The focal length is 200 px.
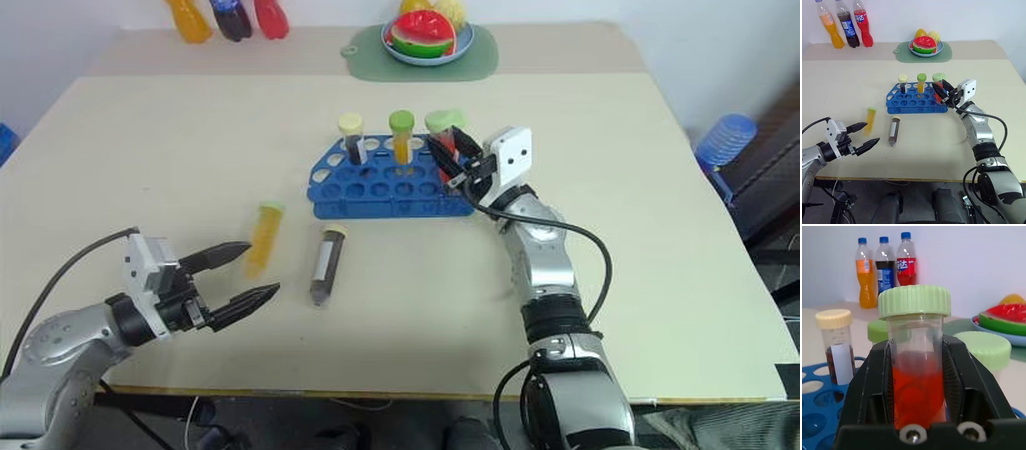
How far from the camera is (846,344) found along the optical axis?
7.78 inches

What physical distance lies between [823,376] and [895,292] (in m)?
0.182

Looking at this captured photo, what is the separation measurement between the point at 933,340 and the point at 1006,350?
0.130 ft

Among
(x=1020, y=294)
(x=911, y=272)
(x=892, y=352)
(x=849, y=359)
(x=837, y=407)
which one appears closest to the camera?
(x=892, y=352)

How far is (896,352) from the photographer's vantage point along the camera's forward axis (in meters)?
0.090

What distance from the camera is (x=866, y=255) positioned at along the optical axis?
752 millimetres

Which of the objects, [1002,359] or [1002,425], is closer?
[1002,425]

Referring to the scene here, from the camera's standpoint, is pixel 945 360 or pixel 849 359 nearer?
pixel 945 360

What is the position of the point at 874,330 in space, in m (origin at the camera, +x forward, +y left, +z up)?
(0.151, 0.030, 0.005)

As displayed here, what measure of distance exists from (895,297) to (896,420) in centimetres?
5.6

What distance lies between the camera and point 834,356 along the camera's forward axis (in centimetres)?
19.6

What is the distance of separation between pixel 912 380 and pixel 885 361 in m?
0.017

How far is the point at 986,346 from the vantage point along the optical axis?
10.3 cm

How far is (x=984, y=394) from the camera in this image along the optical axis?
65mm

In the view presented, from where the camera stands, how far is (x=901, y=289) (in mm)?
82

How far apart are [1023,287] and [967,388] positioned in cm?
57.3

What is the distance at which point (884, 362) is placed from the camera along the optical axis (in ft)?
0.257

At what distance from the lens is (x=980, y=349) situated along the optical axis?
0.321 feet

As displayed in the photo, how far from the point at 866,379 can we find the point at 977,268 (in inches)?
23.73

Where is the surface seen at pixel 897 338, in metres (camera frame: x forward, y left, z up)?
(0.088, 0.007, 0.000)

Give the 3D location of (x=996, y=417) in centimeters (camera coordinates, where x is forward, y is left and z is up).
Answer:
(6.5, -2.6, -2.5)

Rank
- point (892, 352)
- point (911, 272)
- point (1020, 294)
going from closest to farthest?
1. point (892, 352)
2. point (1020, 294)
3. point (911, 272)
